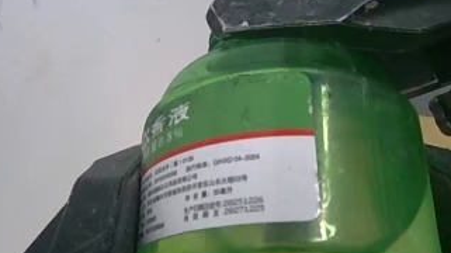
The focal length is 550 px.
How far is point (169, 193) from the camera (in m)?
0.070
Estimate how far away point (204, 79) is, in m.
0.073
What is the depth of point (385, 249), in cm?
6.3
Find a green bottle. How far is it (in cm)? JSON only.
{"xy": [285, 187], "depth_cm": 6.3}
